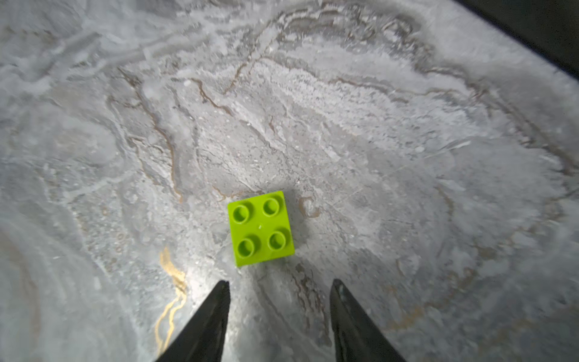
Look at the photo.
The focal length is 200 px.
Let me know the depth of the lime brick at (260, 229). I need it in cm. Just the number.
10.4
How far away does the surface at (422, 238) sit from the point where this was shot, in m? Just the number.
0.115
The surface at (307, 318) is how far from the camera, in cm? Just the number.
11.0
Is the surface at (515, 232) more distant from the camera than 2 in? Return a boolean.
true
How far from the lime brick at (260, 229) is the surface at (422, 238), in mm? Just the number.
92
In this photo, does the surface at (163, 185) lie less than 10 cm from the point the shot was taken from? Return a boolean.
false
